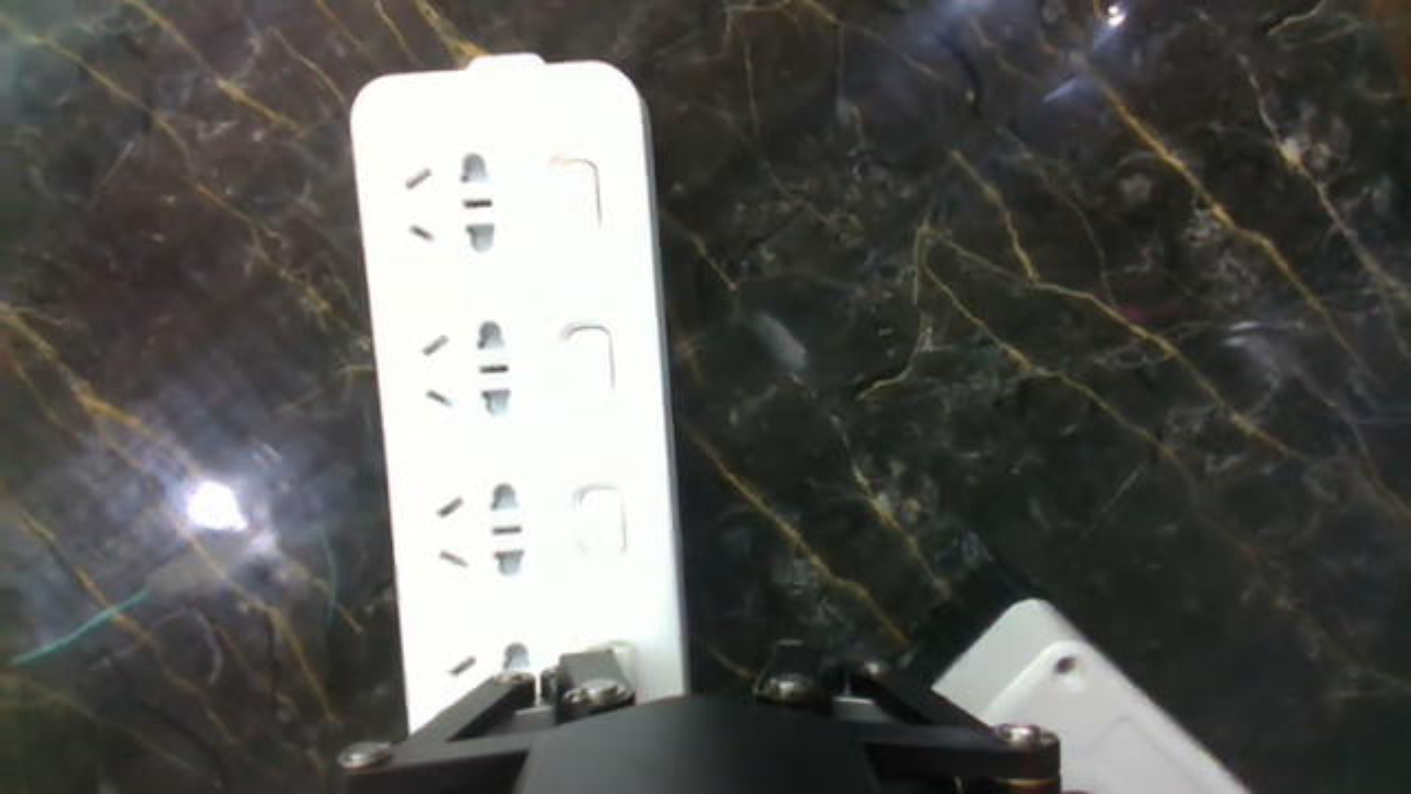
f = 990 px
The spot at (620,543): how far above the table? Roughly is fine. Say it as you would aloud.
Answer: three centimetres
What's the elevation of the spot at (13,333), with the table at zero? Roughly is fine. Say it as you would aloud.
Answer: zero centimetres
